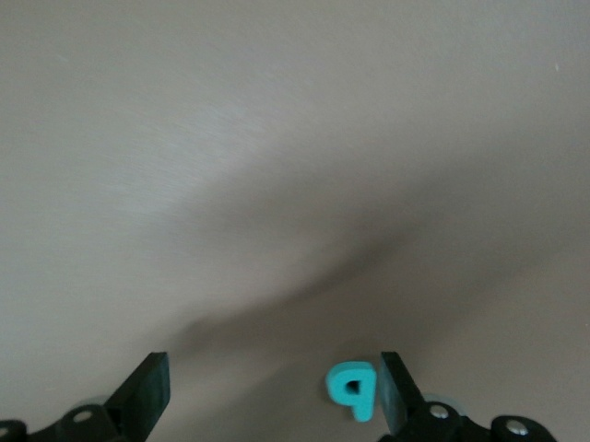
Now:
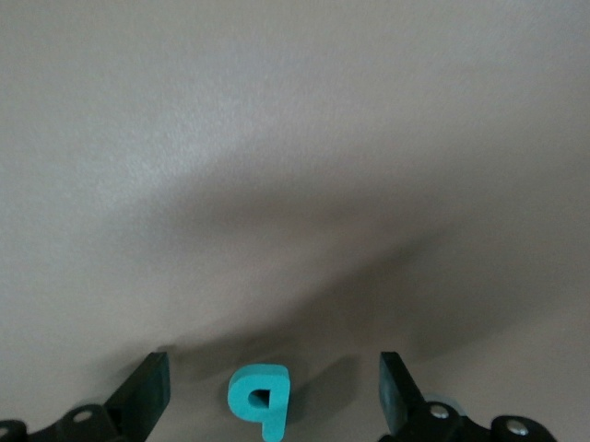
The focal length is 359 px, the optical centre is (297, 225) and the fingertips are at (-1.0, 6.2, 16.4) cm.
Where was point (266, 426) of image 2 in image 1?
[358, 409]
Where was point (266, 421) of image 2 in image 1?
[358, 405]
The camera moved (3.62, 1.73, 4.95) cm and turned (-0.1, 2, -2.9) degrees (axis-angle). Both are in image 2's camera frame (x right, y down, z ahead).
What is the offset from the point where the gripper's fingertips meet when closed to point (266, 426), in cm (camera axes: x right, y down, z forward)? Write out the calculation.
Same point in image 1: (358, 409)
Lens distortion: small
Corrected for the turn = (358, 409) rotated by (0.1, -2, 2.9) degrees = (336, 410)
Parallax in x = 336 − 266 = 70 px
Pixels from centre = 336 − 297 = 39 px
Depth = (focal length × move right − pixels from centre × move ahead) / parallax = (359 × 3.62 − 39 × 4.95) / 70 = (1299.58 − 193.05) / 70 = 1106.53 / 70 = 15.8 cm
Right of the camera ≈ -1.4 cm
Down from the camera ≈ 9.0 cm
Offset = (right, down, depth) − fingertips = (-1.4, 9.0, 15.8) − (-1.0, 6.2, 16.4) = (-0.4, 2.8, -0.6) cm
Between the fingers? no
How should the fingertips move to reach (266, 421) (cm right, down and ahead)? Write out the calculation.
Same point in image 1: (358, 405)
Lens distortion: small
Corrected for the turn = (358, 405) rotated by (0.1, -2, 2.9) degrees = (336, 406)
Parallax in x = 336 − 266 = 70 px
Pixels from centre = 336 − 297 = 39 px
Depth = (focal length × move right − pixels from centre × move ahead) / parallax = (359 × 3.62 − 39 × 4.95) / 70 = (1299.58 − 193.05) / 70 = 1106.53 / 70 = 15.8 cm
Right of the camera = (x − centre x) × depth / focal length = (266 − 297) × 15.8 / 359 = -1.4 cm
Down from the camera = (y − centre y) × depth / focal length = (421 − 225) × 15.8 / 359 = 8.6 cm
Offset = (right, down, depth) − fingertips = (-1.4, 8.6, 15.8) − (-1.0, 6.2, 16.4) = (-0.4, 2.4, -0.6) cm
Between the fingers? no
